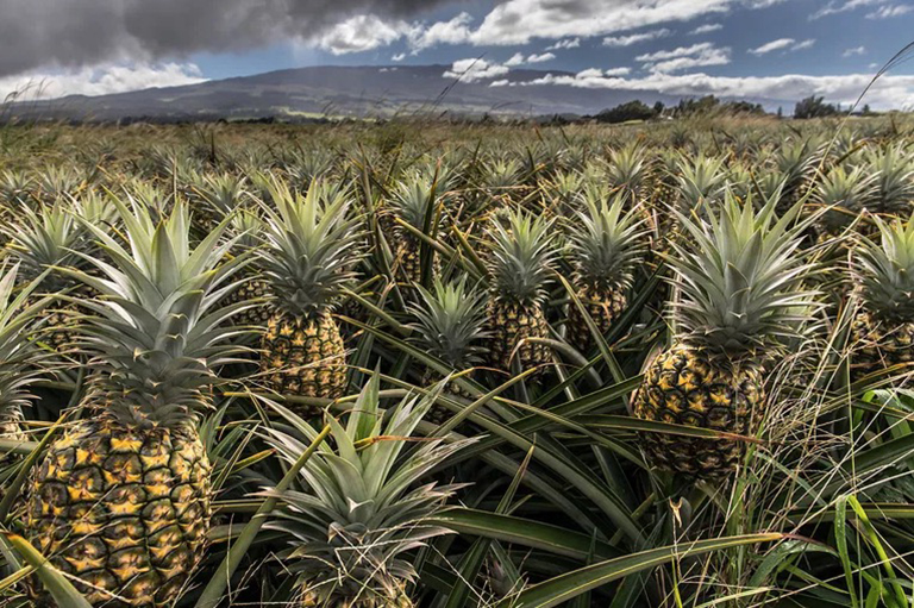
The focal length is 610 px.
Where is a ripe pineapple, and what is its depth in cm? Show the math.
Location: (724, 333)
Opposite edges: (681, 471), (764, 205)
Apparent size = sqrt((764 - 681)**2 + (471 - 205)**2) = 279 px
Actual size ~ 30.8 cm
Distance = focal length * actual size / apparent size = 610 * 30.8 / 279 = 67.3 cm
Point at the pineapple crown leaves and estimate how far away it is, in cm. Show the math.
Location: (157, 314)
Opposite edges: (152, 421), (179, 202)
Apparent size = sqrt((179 - 152)**2 + (421 - 202)**2) = 221 px
Actual size ~ 19.4 cm
Distance = focal length * actual size / apparent size = 610 * 19.4 / 221 = 53.5 cm
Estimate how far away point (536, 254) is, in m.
0.954
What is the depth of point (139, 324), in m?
0.533
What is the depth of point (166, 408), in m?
0.536
